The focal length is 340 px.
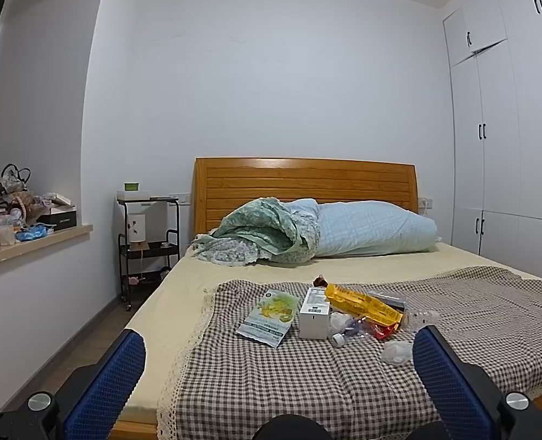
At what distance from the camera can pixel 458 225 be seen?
102.31 inches

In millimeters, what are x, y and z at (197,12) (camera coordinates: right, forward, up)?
(-611, 2355, 1735)

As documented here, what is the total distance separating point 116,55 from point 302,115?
4.848 feet

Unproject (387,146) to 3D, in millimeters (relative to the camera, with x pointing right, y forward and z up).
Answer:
(949, 2581, 610)

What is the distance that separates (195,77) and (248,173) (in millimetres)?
874

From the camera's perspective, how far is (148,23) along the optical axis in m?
2.310

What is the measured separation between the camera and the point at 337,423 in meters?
0.490

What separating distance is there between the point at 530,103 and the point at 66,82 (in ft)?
9.522

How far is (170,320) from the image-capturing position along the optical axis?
879 millimetres

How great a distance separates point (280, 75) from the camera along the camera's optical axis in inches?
96.98

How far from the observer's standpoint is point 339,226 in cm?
186.4

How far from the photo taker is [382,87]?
2548mm

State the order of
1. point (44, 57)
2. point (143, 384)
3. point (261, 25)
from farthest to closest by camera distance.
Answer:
point (261, 25) → point (44, 57) → point (143, 384)

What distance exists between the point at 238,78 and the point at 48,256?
1857 millimetres

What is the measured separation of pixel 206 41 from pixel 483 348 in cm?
266.7

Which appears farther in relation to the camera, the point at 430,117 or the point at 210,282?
the point at 430,117

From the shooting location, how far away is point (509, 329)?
29.41 inches

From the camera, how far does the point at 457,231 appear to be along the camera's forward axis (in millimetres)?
2610

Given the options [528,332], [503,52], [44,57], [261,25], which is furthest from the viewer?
[261,25]

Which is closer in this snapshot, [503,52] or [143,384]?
[143,384]

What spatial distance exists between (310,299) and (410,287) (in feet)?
1.811

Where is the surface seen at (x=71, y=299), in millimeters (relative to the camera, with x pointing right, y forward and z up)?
(-1048, 1498, -399)

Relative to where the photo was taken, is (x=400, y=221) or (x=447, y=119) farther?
(x=447, y=119)
